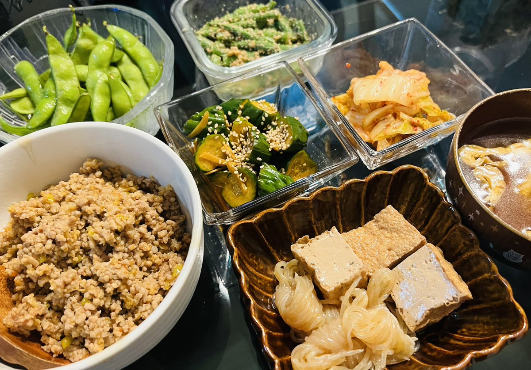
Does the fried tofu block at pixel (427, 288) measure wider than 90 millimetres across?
nope
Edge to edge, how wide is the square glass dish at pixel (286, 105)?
114 millimetres
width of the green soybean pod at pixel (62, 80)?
15 millimetres
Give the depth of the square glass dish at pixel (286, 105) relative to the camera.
329 millimetres
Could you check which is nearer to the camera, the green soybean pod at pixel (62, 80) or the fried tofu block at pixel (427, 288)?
the fried tofu block
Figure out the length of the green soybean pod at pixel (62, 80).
62 millimetres
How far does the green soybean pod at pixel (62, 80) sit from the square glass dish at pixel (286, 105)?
143 millimetres
